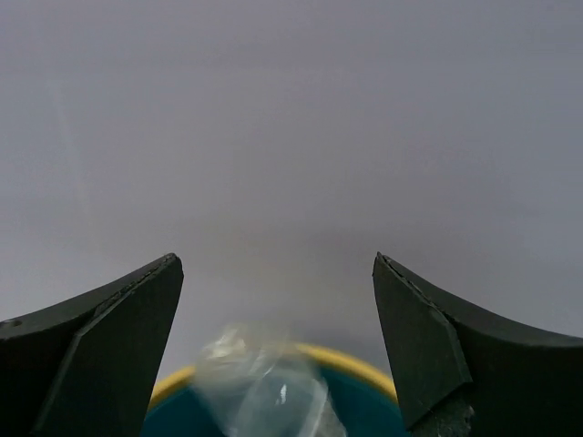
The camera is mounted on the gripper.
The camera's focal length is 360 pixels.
**Question:** Which is the far one, pixel <113, 306> or pixel <461, 292>?
**Answer:** pixel <461, 292>

**Question:** Which is the far one, pixel <127, 250> or pixel <204, 84>?
**Answer:** pixel <127, 250>

**Question:** Which is the far one, pixel <511, 238> or pixel <425, 305>?
**Answer:** pixel <511, 238>

**Question:** Depth of pixel <107, 378> from the viewer (mm)?
**Answer:** 92 millimetres

